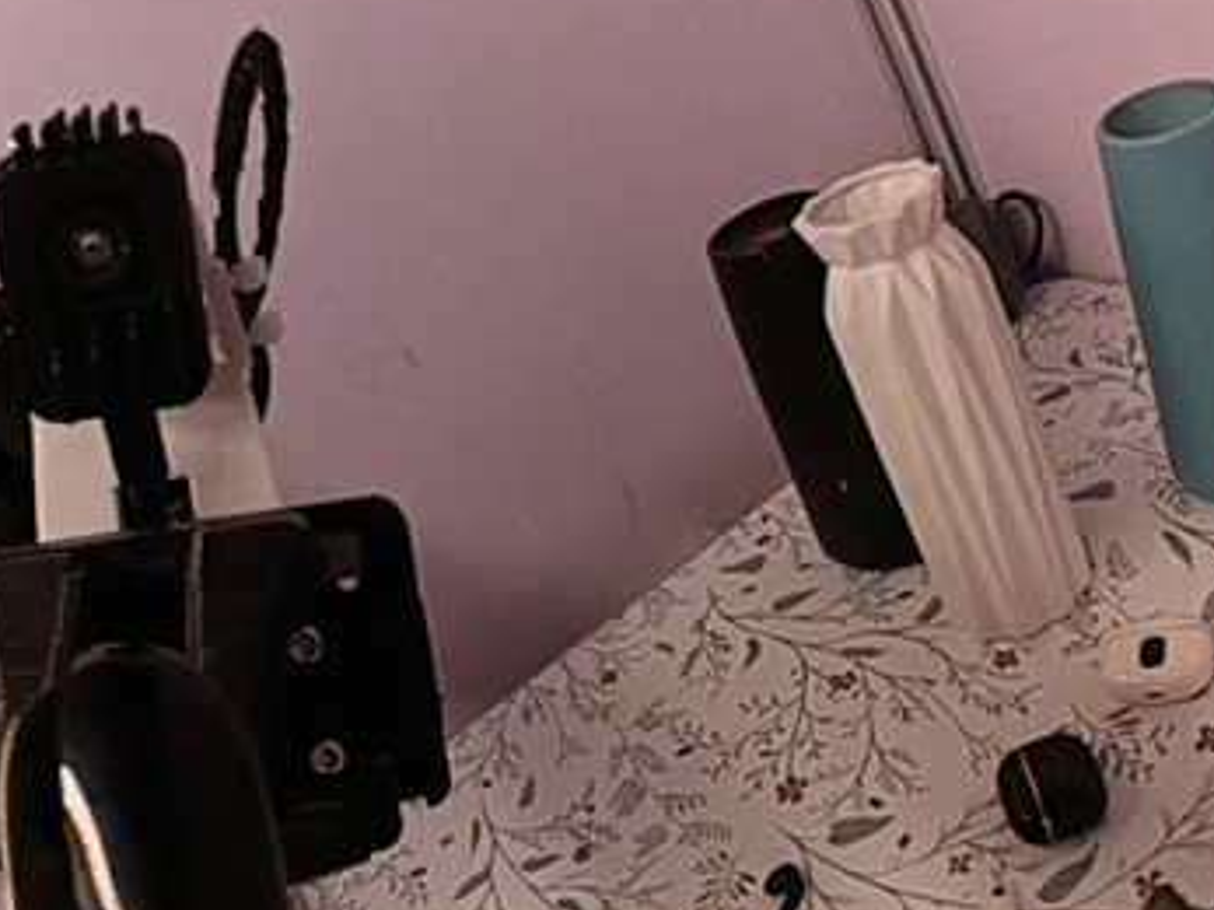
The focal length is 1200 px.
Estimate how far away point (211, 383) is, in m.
0.22
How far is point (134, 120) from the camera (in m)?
0.19
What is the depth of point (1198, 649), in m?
0.49
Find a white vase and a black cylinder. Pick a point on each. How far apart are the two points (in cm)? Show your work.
White vase: pixel (918, 327), depth ≈ 51.3 cm
Black cylinder: pixel (771, 274), depth ≈ 61.2 cm
Offset in the image plane ≈ 6.4 cm
Depth offset = 61.2 − 51.3 = 9.9 cm
Total distance = √(offset in the image plane² + depth offset²) = √(6.4² + 9.9²) = 11.8 cm
